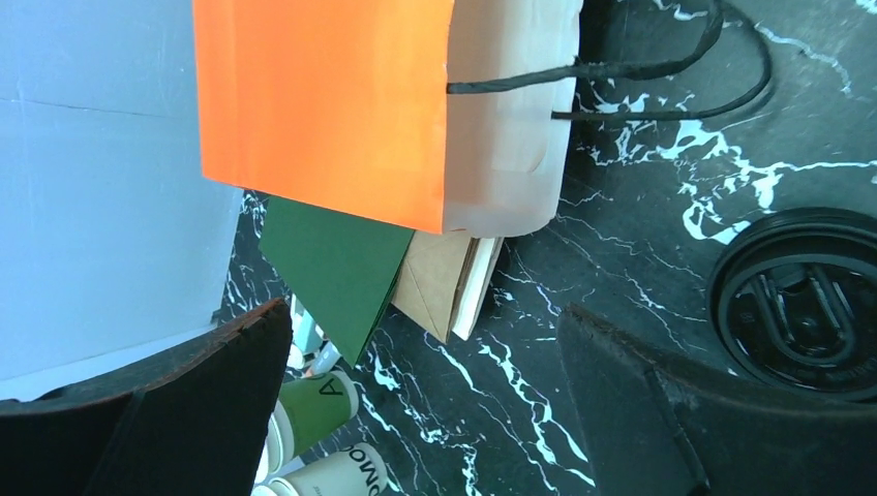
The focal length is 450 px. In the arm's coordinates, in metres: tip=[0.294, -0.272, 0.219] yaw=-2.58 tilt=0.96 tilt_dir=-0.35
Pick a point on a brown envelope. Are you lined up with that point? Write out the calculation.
Brown envelope: pixel (433, 271)
Going straight down, the gripper lands at: (625, 238)
Gap right in the image: about -0.136 m
Gap up in the image: about -0.035 m
Image right, in the arm's axes = (cos(yaw), sin(yaw)) = (cos(-2.58), sin(-2.58)) = (-0.846, -0.533)
Image up, in the arm's axes = (-sin(yaw), cos(yaw)) = (0.533, -0.846)
Move = gap right * image right + gap up * image up = -0.136 * (-0.846, -0.533) + (-0.035) * (0.533, -0.846) = (0.096, 0.102) m
Target = tip + move = (0.294, -0.272) + (0.096, 0.102) = (0.390, -0.170) m
Length of the move = sqrt(0.096^2 + 0.102^2) = 0.140 m
Lined up (within 0.02 m)? 0.140 >= 0.02, so no
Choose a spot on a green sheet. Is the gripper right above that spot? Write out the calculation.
Green sheet: pixel (333, 252)
Going straight down, the gripper lands at: (625, 238)
Gap right in the image: about -0.262 m
Gap up in the image: about -0.034 m
Image right, in the arm's axes = (cos(yaw), sin(yaw)) = (cos(-2.58), sin(-2.58)) = (-0.846, -0.533)
Image up, in the arm's axes = (-sin(yaw), cos(yaw)) = (0.533, -0.846)
Move = gap right * image right + gap up * image up = -0.262 * (-0.846, -0.533) + (-0.034) * (0.533, -0.846) = (0.204, 0.168) m
Target = tip + move = (0.294, -0.272) + (0.204, 0.168) = (0.498, -0.104) m
Length of the move = sqrt(0.204^2 + 0.168^2) = 0.264 m
Lined up (within 0.02 m)? 0.264 >= 0.02, so no
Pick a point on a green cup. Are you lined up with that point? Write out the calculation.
Green cup: pixel (318, 400)
Going straight down, the gripper lands at: (625, 238)
Gap right in the image: about -0.293 m
Gap up in the image: about -0.202 m
Image right, in the arm's axes = (cos(yaw), sin(yaw)) = (cos(-2.58), sin(-2.58)) = (-0.846, -0.533)
Image up, in the arm's axes = (-sin(yaw), cos(yaw)) = (0.533, -0.846)
Move = gap right * image right + gap up * image up = -0.293 * (-0.846, -0.533) + (-0.202) * (0.533, -0.846) = (0.140, 0.327) m
Target = tip + move = (0.294, -0.272) + (0.140, 0.327) = (0.434, 0.055) m
Length of the move = sqrt(0.140^2 + 0.327^2) = 0.356 m
Lined up (within 0.02 m)? 0.356 >= 0.02, so no
